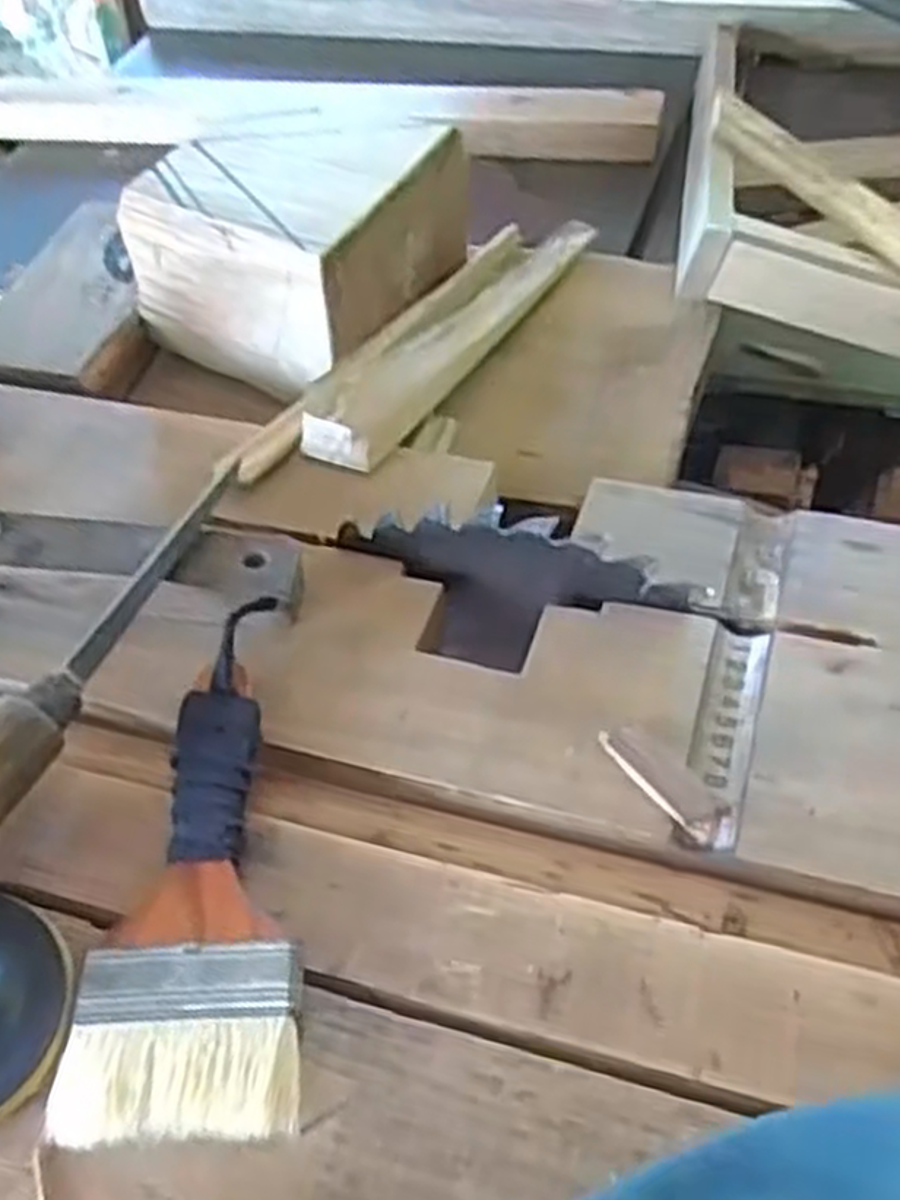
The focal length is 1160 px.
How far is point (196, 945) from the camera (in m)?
0.391
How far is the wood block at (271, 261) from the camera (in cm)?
65.1
